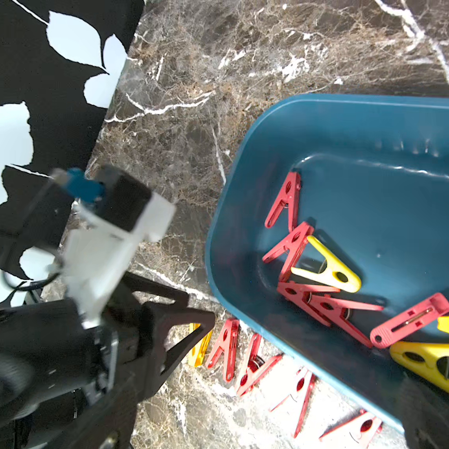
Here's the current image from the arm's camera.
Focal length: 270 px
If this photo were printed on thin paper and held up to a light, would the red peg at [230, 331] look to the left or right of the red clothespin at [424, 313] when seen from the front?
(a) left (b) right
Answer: a
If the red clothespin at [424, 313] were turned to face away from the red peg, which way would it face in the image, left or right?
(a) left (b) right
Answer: b
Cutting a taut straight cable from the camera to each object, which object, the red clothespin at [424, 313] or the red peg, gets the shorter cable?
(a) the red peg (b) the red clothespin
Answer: b
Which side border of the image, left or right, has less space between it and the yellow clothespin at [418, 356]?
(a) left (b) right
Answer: b
